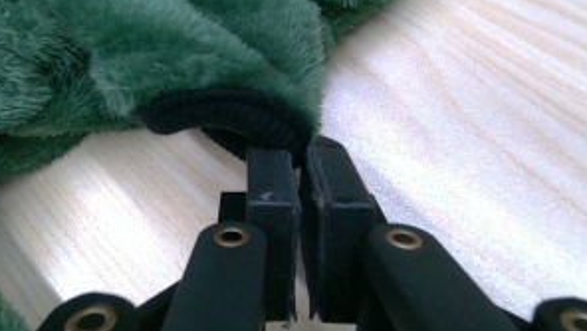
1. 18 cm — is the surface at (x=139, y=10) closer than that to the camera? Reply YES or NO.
YES.
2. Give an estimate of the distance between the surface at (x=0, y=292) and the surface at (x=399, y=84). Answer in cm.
About 12.5 cm.
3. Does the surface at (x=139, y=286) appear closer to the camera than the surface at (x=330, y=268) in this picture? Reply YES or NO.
NO.
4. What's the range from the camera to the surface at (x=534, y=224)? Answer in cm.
About 11.3 cm.
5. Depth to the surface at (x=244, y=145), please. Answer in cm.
About 9.3 cm.
